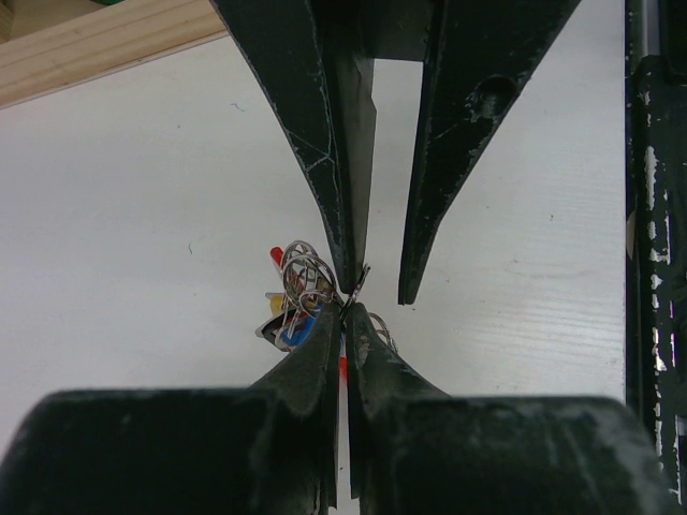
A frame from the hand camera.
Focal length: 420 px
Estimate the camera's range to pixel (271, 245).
Roughly 314 mm.
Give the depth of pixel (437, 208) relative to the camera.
Roughly 103 mm.
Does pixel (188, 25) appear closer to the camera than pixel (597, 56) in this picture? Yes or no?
No.
